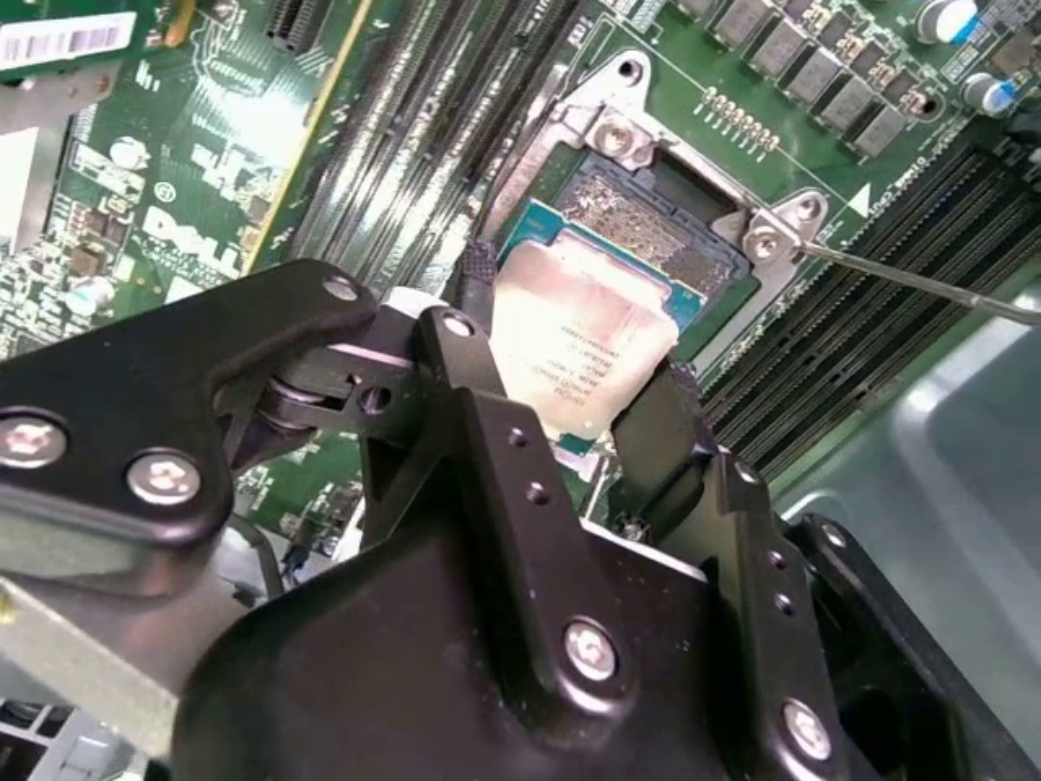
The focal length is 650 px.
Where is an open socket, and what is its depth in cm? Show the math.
Location: (651, 220)
Edges: (569, 176), (733, 283)
Size in the image = sqrt((733 - 569)^2 + (283 - 176)^2) = 196 px
Actual size ≈ 5.1 cm
Distance = focal length * actual size / size in the image = 650 * 5.1 / 196 = 16.9 cm
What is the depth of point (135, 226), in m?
0.17
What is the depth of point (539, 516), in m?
0.07
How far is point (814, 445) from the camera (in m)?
0.20
